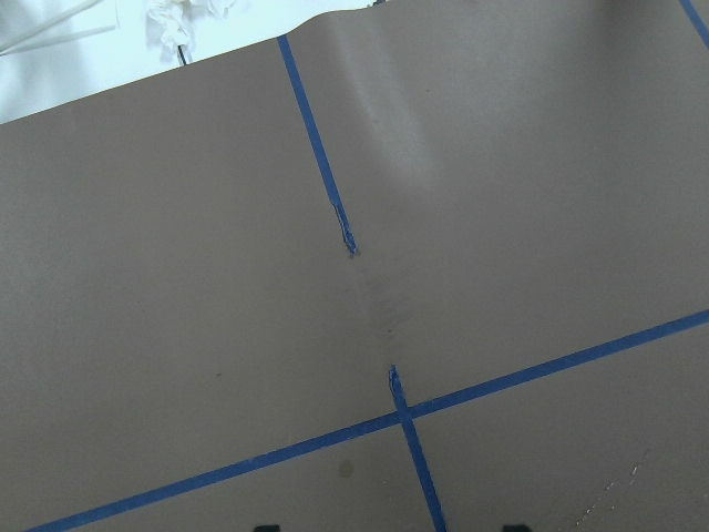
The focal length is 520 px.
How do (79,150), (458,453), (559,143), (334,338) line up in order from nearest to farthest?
(458,453)
(334,338)
(559,143)
(79,150)

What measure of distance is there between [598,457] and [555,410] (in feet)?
0.15

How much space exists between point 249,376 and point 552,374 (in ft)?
0.84

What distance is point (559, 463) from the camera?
411 millimetres

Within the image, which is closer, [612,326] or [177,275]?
[612,326]

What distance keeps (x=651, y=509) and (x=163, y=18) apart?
2.466ft

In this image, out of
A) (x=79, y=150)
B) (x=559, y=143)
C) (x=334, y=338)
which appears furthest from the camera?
(x=79, y=150)

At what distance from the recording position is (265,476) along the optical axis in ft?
1.40

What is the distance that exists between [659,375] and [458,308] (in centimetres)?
17.1

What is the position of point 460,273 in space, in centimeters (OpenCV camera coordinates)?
(9.4, 0.4, 45.8)

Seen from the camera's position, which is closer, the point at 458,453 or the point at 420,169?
the point at 458,453

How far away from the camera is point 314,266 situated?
0.47 meters

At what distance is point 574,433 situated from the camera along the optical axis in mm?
416

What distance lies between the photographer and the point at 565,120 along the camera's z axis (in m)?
0.49

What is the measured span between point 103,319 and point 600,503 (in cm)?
45.0

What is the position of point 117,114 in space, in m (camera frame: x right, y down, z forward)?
(-0.244, -0.159, 0.530)

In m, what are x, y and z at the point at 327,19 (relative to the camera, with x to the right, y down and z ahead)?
(-0.029, -0.262, 0.541)

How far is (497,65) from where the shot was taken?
0.51m

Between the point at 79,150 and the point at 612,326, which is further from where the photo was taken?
the point at 79,150

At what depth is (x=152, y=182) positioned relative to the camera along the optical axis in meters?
0.51

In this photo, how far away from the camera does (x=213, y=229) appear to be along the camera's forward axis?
0.49 m

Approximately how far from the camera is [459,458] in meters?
0.42

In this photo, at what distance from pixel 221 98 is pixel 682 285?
46.6 centimetres
